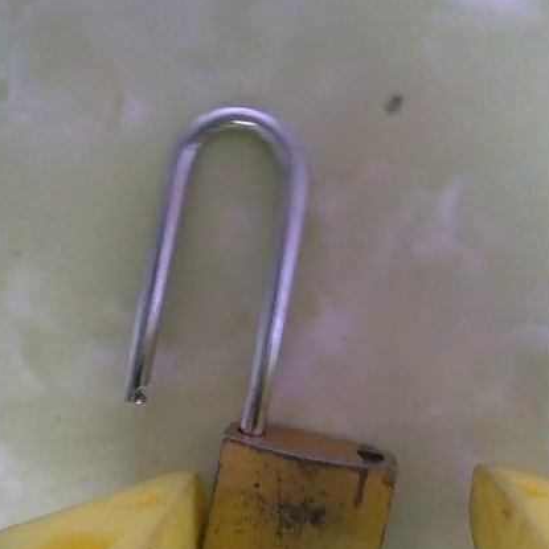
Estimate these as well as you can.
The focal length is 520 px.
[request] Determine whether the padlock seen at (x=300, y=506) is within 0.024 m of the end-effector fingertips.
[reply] yes
